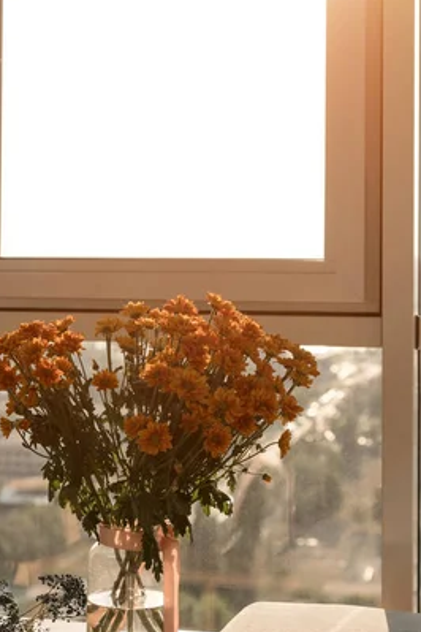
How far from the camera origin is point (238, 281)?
5.85 feet

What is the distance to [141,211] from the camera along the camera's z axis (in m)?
1.85

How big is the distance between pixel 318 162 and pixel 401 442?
0.44 metres

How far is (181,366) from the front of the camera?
1.35 meters

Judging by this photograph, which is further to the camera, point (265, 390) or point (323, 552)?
point (323, 552)

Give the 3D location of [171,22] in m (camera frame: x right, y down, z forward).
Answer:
(-0.06, -0.47, 1.83)

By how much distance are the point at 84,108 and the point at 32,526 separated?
0.69 m

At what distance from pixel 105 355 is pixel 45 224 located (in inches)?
9.6

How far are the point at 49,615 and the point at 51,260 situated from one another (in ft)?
1.84

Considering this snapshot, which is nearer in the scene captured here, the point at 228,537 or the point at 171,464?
the point at 171,464

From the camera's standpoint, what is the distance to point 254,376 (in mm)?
1358

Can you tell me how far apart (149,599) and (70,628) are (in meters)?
0.27

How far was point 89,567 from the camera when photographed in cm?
144

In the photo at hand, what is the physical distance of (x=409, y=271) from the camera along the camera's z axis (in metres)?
1.69

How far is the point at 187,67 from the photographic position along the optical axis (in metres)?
1.83

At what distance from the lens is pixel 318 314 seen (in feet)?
5.78

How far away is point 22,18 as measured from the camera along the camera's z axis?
1888 millimetres

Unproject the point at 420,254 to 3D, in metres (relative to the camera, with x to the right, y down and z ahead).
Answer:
(0.31, -0.09, 1.73)

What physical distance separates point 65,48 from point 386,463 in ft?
2.76

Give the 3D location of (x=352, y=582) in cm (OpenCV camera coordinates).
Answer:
(22, 40, 177)

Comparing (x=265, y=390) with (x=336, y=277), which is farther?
(x=336, y=277)
